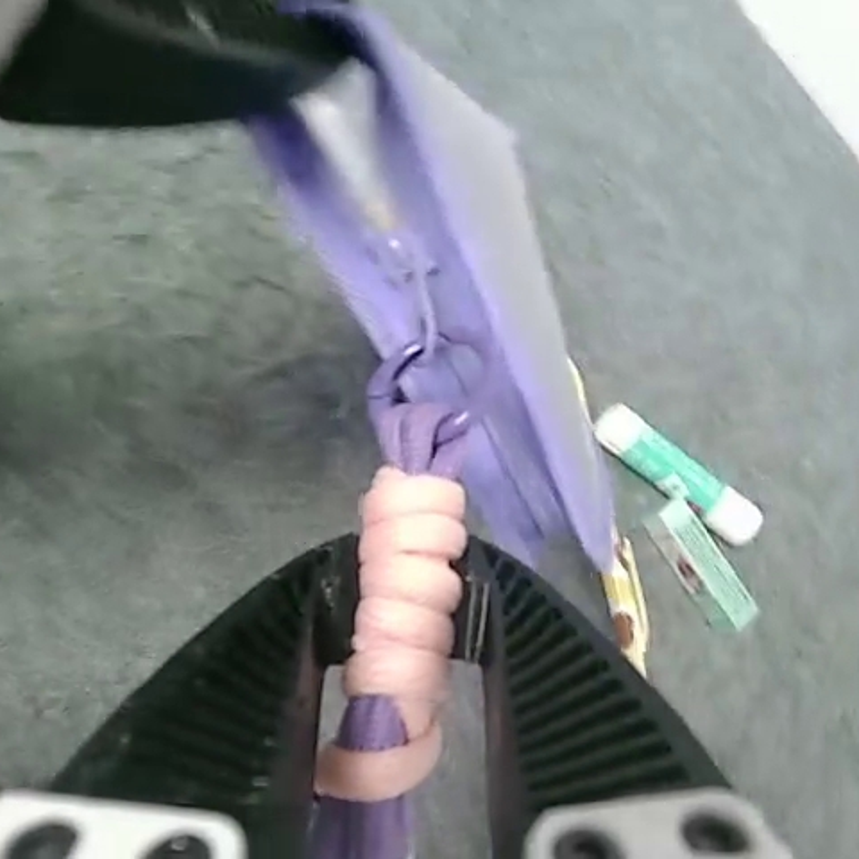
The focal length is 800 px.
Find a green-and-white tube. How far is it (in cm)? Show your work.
Position in the image: (625, 433)
Edges: (602, 417), (754, 534)
Size in the image = sqrt((754 - 602)^2 + (534 - 417)^2) = 192 px
Actual size: about 8.4 cm
Distance from the camera = focal length * actual size / size in the image = 800 * 8.4 / 192 = 35.0 cm
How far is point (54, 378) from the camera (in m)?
0.287
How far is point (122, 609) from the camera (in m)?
0.271
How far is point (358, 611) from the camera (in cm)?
12.3
